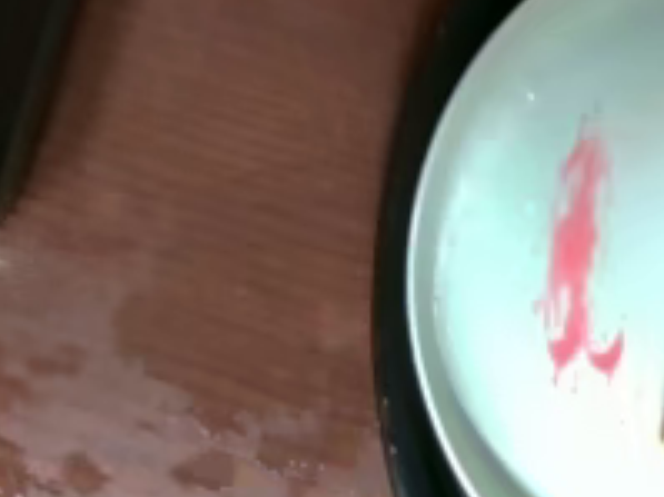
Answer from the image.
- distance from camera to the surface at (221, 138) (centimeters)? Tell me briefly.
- The range from the camera to the surface at (221, 138) is 28 cm.
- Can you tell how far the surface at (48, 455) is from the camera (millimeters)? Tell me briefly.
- The z-distance from the camera to the surface at (48, 455) is 275 mm.
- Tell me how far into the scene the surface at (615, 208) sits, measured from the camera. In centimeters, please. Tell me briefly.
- The depth of the surface at (615, 208) is 27 cm.
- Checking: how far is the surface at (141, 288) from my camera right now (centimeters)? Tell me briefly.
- The surface at (141, 288) sits 28 cm from the camera.
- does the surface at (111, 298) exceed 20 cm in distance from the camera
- Yep
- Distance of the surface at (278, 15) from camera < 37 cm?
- Yep
